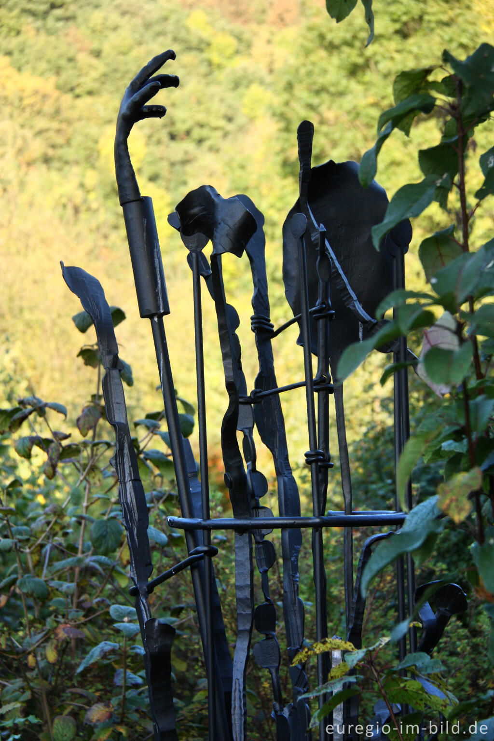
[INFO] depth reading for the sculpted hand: 1.54 m
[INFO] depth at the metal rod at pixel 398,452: 1.62 m
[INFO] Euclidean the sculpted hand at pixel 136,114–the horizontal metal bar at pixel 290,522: 0.61 m
